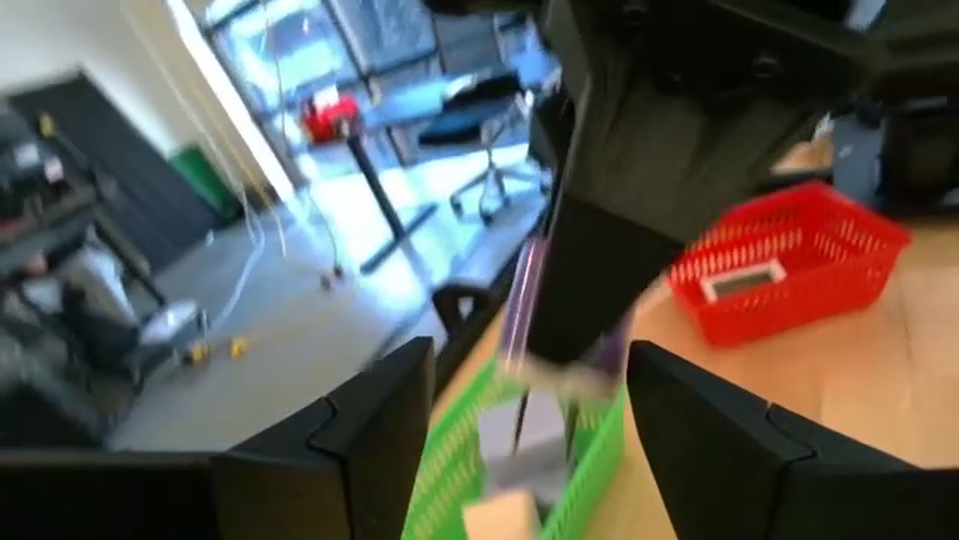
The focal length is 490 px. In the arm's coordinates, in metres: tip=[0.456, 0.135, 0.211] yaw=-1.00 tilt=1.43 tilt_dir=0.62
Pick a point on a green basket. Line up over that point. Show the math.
Green basket: at (516, 449)
Spot straight below the gripper: (529, 362)
Gap right in the picture: about -0.043 m
Gap up in the picture: about 0.120 m, after correcting for the viewing angle (in raw pixels, the point is below the landing spot)
Picture right, in the arm's axes = (cos(yaw), sin(yaw)) = (cos(-1.00), sin(-1.00)) = (0.540, -0.841)
Picture up, in the arm's axes = (-sin(yaw), cos(yaw)) = (0.841, 0.540)
Move = gap right * picture right + gap up * picture up = -0.043 * (0.540, -0.841) + 0.120 * (0.841, 0.540) = (0.078, 0.101) m
New position = tip + move = (0.456, 0.135) + (0.078, 0.101) = (0.534, 0.236) m
Length of the move = sqrt(0.078^2 + 0.101^2) = 0.128 m
Already lined up (within 0.02 m)? 0.128 >= 0.02, so no
